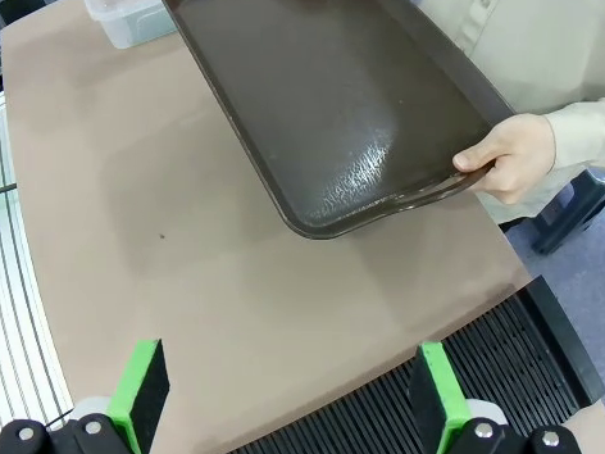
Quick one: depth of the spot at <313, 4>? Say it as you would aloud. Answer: Five hundred thirty-four millimetres.
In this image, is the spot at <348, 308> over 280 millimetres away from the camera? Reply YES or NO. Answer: YES.
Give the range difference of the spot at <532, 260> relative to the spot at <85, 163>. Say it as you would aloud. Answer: Eight hundred seventy-seven millimetres.
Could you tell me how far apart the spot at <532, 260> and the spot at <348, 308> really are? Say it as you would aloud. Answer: One thousand two hundred twenty-three millimetres.
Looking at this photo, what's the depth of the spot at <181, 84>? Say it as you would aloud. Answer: Six hundred ninety millimetres.
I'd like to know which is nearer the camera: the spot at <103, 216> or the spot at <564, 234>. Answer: The spot at <103, 216>.
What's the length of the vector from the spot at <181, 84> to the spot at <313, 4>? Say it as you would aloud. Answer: Two hundred sixty-three millimetres.
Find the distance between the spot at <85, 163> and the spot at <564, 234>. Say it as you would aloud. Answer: One thousand four hundred fifty-six millimetres.
